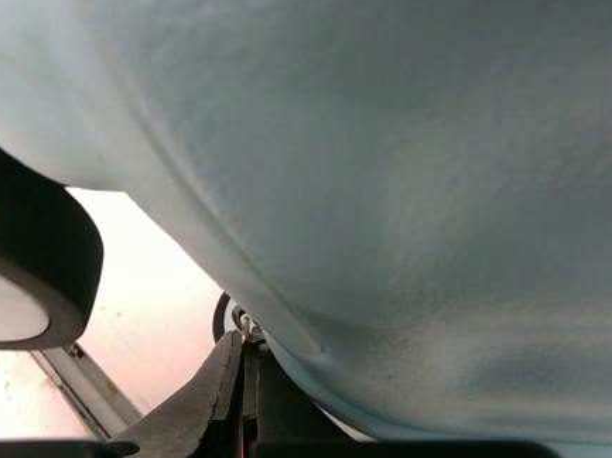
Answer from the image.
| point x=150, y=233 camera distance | 31.1 cm. |
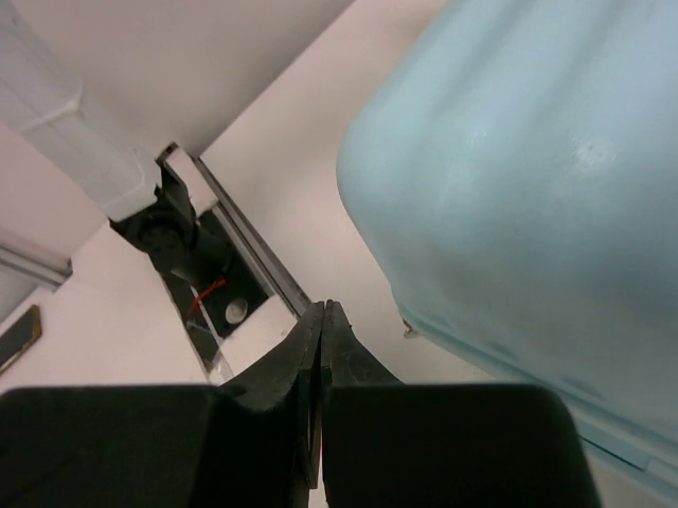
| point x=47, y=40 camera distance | 53.6 cm. |
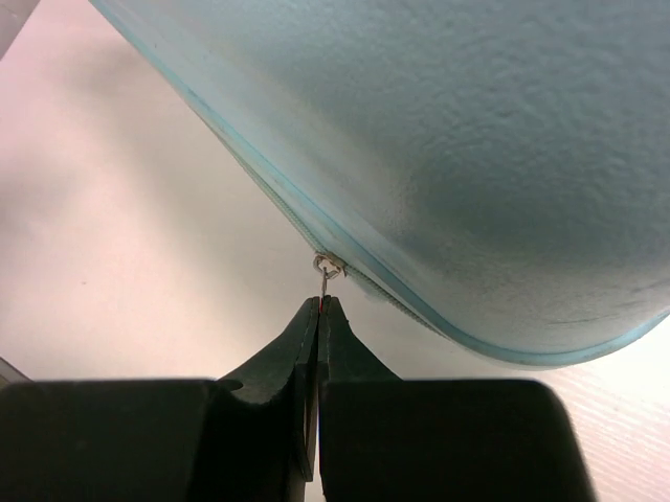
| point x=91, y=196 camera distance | 39.3 cm. |
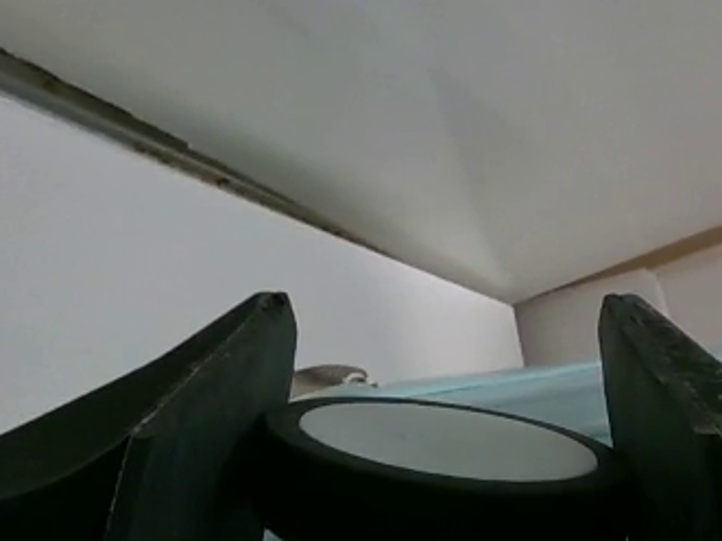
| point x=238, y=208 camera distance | 47.4 cm. |
